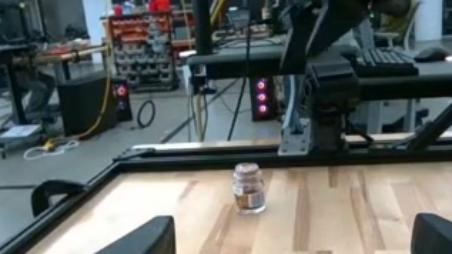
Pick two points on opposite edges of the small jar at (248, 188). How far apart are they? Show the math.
Real size ≈ 6.4 cm
Edges: (248, 163), (248, 211)
Size in pixels = 211 − 163 = 48 px
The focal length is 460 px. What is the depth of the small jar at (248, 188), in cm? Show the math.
Depth = focal length × real size ÷ size in pixels = 460 × 6.4 ÷ 48 = 61.3 cm
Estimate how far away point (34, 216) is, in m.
0.68
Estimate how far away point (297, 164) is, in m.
0.78
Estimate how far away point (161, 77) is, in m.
5.27
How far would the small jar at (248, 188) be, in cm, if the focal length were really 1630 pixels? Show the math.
Depth = focal length × real size ÷ size in pixels = 1630 × 6.4 ÷ 48 = 217.3 cm
